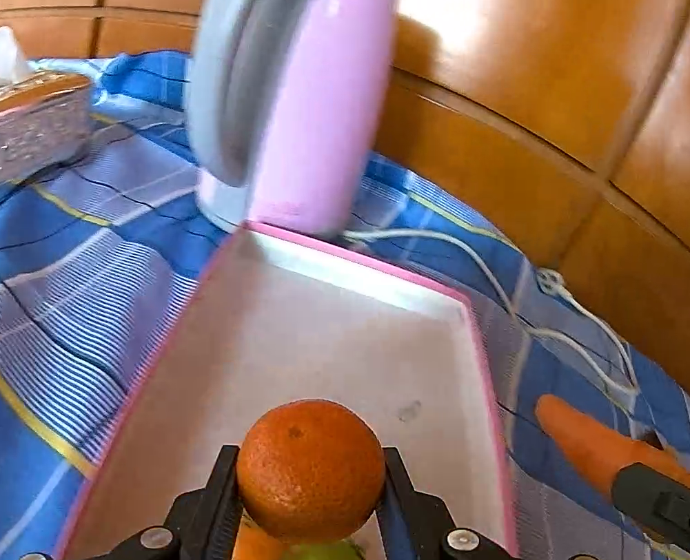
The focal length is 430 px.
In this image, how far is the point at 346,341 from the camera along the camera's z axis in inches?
10.88

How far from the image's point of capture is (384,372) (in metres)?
0.266

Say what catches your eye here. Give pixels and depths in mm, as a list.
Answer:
- silver tissue box (1,131): 257 mm
- carrot (607,443): 134 mm
- small orange fruit (253,552): 125 mm
- pink kettle (303,94): 277 mm
- pink-rimmed white tray (311,307): 293 mm

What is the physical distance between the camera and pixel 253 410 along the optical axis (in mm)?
208

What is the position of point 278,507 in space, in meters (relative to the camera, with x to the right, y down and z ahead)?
(-0.014, 0.050, 0.083)

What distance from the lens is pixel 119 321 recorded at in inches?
8.86

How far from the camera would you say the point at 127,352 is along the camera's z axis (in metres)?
0.208

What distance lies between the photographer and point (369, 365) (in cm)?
26.6

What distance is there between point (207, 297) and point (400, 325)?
0.140 metres

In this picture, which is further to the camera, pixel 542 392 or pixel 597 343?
pixel 597 343

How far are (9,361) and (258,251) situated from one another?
0.629 feet

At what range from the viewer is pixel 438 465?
21.9 centimetres

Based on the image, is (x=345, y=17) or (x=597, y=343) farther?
(x=597, y=343)

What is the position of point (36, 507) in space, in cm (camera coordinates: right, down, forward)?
(-12.9, 9.1, 12.2)

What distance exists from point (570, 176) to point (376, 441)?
469mm

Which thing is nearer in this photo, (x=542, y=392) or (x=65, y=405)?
(x=65, y=405)

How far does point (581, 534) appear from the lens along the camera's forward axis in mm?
216

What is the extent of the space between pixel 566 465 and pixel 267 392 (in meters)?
0.228
